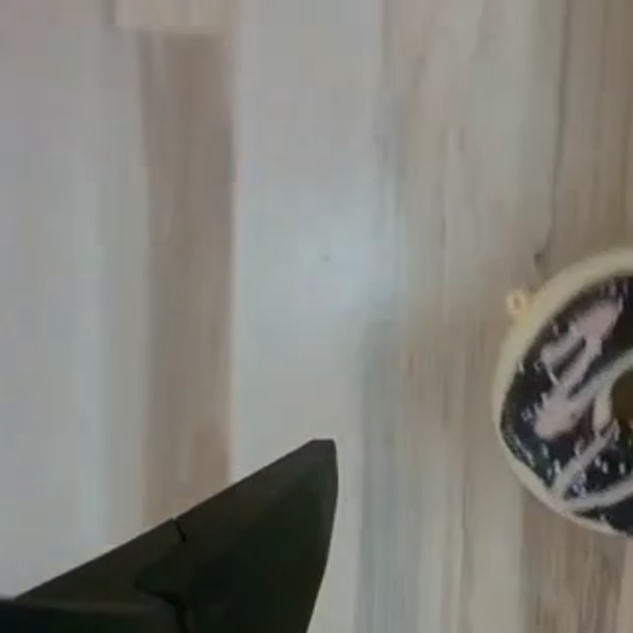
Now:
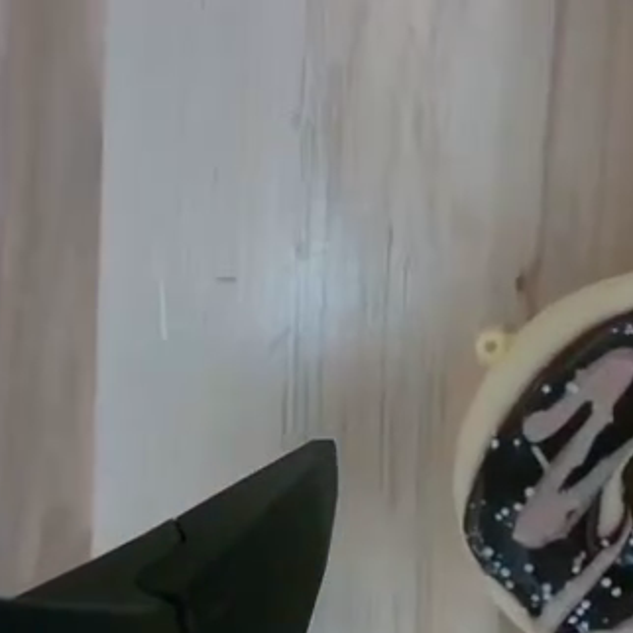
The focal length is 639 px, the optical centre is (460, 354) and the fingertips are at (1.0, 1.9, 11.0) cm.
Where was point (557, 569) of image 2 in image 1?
[564, 450]
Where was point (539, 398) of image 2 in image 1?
[550, 335]
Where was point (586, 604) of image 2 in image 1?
[584, 476]
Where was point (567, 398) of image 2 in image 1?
[569, 335]
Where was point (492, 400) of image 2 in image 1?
[518, 342]
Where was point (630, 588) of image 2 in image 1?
[614, 463]
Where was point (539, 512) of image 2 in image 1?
[552, 414]
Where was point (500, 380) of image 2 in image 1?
[523, 328]
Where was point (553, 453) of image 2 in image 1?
[560, 373]
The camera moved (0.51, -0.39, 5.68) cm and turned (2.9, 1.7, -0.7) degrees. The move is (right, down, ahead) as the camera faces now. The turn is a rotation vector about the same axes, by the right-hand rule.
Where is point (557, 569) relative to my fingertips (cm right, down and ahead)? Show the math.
Same point in image 1: (564, 450)
Lens distortion: small
Corrected for the turn = (564, 450) rotated by (-2.9, -1.7, 0.7) degrees = (544, 484)
Disparity in y = 484 − 569 = -85 px
Pixels from centre = 484 − 354 = 130 px
Depth = (focal length × move down − pixels from centre × move ahead) ÷ disparity = (639 × (-0.39) − 130 × 5.68) ÷ (-85) = (-249.21 − 738.4) ÷ (-85) = -987.61 ÷ (-85) = 11.6 cm
Right of the camera = (x − centre x) × depth ÷ focal length = (557 − 460) × 11.6 ÷ 639 = 1.8 cm
Down from the camera = (y − centre y) × depth ÷ focal length = (569 − 354) × 11.6 ÷ 639 = 3.9 cm
Offset = (right, down, depth) − fingertips = (1.8, 3.9, 11.6) − (1.0, 1.9, 11.0) = (0.8, 2.0, 0.6) cm
If I closed now, would that point be between the fingertips? no
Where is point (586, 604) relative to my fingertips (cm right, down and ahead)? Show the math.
Same point in image 1: (584, 476)
Lens distortion: small
Corrected for the turn = (584, 476) rotated by (-2.9, -1.7, 0.7) degrees = (564, 511)
Disparity in y = 511 − 604 = -93 px
Pixels from centre = 511 − 354 = 157 px
Depth = (focal length × move down − pixels from centre × move ahead) ÷ disparity = (639 × (-0.39) − 157 × 5.68) ÷ (-93) = (-249.21 − 891.76) ÷ (-93) = -1140.97 ÷ (-93) = 12.3 cm
Right of the camera = (x − centre x) × depth ÷ focal length = (586 − 460) × 12.3 ÷ 639 = 2.4 cm
Down from the camera = (y − centre y) × depth ÷ focal length = (604 − 354) × 12.3 ÷ 639 = 4.8 cm
Offset = (right, down, depth) − fingertips = (2.4, 4.8, 12.3) − (1.0, 1.9, 11.0) = (1.4, 2.9, 1.3) cm
If I closed now, would that point be between the fingertips? no
